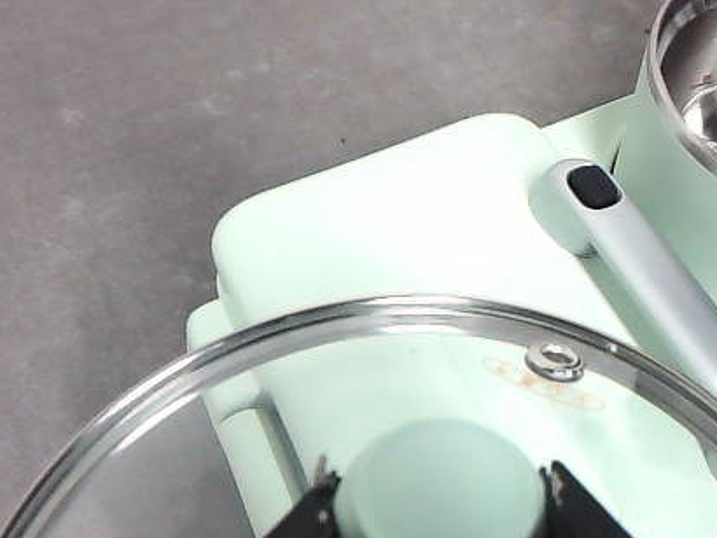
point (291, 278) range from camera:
0.337 m
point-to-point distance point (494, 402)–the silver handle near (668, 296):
0.075 m
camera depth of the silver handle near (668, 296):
0.277 m
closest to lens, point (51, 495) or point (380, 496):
point (380, 496)
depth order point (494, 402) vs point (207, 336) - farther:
point (207, 336)
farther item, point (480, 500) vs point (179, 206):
point (179, 206)
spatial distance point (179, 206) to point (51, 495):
0.329 m
